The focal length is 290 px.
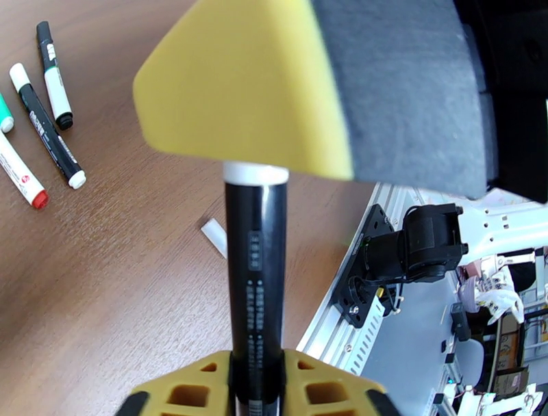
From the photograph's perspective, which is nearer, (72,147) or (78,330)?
(78,330)

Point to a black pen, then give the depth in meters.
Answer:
[255, 274], 0.068 meters

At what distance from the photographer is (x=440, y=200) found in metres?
0.606

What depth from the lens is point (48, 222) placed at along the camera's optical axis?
0.563 feet

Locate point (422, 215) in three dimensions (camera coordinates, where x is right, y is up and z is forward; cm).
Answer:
(19.1, 0.3, 29.9)

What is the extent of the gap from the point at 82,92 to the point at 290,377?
270 mm

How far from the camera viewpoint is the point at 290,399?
0.063m

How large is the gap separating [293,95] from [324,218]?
1.097ft

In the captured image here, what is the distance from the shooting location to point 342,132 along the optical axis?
0.033 metres

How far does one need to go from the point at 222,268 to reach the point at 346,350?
0.201 m

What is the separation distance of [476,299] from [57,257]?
3.106 feet

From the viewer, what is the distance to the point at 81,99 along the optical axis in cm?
20.5

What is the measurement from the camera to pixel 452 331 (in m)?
0.593

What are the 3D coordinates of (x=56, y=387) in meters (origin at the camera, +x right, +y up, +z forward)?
(-0.150, -0.126, 0.139)

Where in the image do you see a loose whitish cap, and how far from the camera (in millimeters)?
[214, 237], 257 millimeters

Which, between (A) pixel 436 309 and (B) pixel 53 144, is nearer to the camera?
(B) pixel 53 144

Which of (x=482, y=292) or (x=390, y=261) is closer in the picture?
(x=390, y=261)

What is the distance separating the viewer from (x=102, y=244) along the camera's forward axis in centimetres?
19.6

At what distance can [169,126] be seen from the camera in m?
0.046
